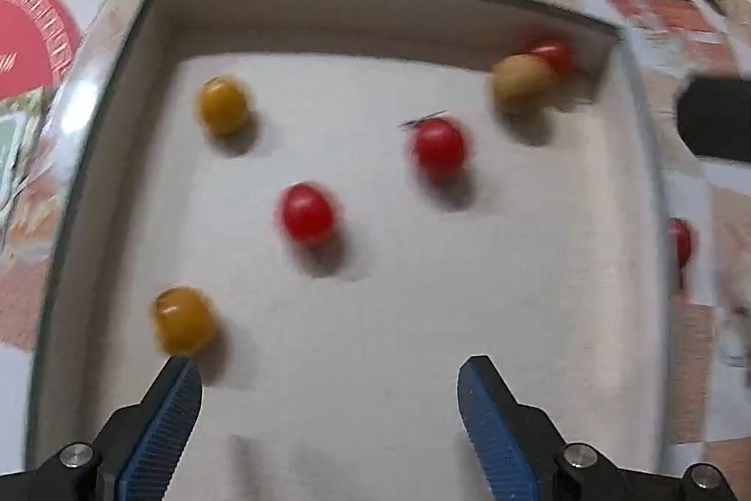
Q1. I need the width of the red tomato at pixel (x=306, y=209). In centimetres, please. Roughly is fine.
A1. Around 2 cm across.

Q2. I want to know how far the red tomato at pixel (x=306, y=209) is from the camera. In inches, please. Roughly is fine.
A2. Roughly 6 in.

